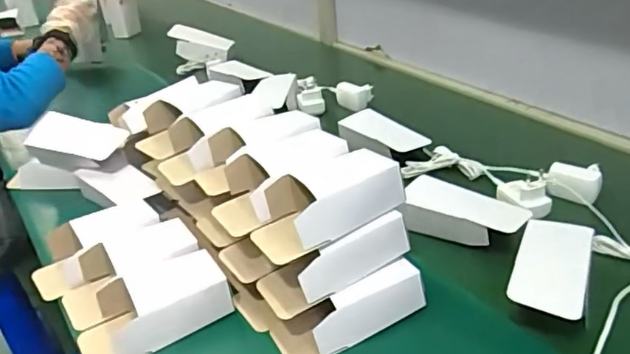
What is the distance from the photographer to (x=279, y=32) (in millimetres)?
1551

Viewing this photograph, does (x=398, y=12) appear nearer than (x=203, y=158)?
No

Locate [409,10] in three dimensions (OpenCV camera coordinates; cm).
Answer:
(22.9, -40.3, 138.2)

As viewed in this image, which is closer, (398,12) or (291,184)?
(291,184)

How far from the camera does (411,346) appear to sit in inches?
20.32

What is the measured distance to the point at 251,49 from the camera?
5.346 feet

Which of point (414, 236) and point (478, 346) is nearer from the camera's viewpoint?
point (478, 346)

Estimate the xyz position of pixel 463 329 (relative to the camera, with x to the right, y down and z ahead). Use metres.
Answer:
(0.138, 0.141, 0.529)

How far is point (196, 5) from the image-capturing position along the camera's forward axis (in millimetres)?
2112

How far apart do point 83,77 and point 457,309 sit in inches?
43.05

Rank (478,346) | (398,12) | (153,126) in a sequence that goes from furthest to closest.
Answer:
(398,12)
(153,126)
(478,346)

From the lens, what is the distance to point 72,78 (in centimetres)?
133.3

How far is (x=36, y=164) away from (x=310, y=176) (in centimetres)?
49.3

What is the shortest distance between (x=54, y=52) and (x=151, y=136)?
0.437 meters

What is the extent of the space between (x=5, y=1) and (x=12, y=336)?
102.1 cm

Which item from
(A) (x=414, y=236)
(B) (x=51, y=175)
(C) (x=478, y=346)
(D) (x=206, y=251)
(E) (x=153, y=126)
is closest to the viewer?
(C) (x=478, y=346)

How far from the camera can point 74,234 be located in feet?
2.139

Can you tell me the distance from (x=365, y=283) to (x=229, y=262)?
5.80 inches

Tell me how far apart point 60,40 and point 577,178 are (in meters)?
0.903

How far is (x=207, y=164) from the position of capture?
2.167 feet

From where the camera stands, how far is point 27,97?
94.6 centimetres

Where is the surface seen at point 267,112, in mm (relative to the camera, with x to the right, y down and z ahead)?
(-57, -77, 679)

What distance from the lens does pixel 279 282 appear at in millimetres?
555
